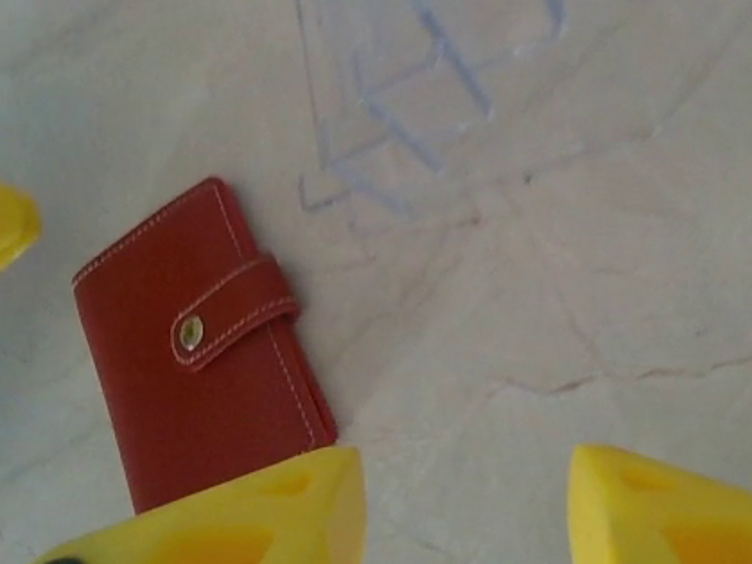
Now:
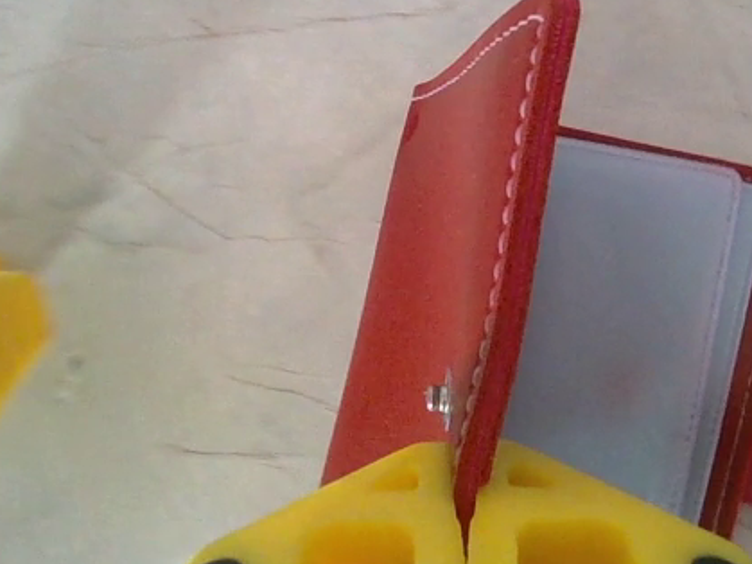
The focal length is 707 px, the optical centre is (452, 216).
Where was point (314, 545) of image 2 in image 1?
on the gripper
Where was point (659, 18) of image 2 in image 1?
[509, 256]
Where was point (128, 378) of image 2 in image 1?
hidden
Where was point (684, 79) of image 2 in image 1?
[529, 302]
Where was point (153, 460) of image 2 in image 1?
out of view
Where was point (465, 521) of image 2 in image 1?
on the gripper
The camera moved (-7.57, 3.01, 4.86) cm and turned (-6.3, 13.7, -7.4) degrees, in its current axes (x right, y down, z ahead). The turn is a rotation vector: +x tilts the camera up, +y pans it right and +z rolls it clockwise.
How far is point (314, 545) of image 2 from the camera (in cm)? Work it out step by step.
In image 1: it moves with the camera, so can't triangulate
Depth by eye ≈ 6.8 cm
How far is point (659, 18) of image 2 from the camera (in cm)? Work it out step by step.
In image 1: (509, 256)
Lens distortion: small
With the camera's turn undone = (509, 256) rotated by (6.3, -13.7, 7.4) degrees = (339, 174)
Shift in x = 339 − 659 = -320 px
Pixels from centre = 339 − 452 = -113 px
Depth = (focal length × move right − pixels from centre × move ahead) / shift = (707 × (-7.57) − (-113) × 4.86) / (-320) = (-5351.99 − (-549.18)) / (-320) = -4802.81 / (-320) = 15.0 cm
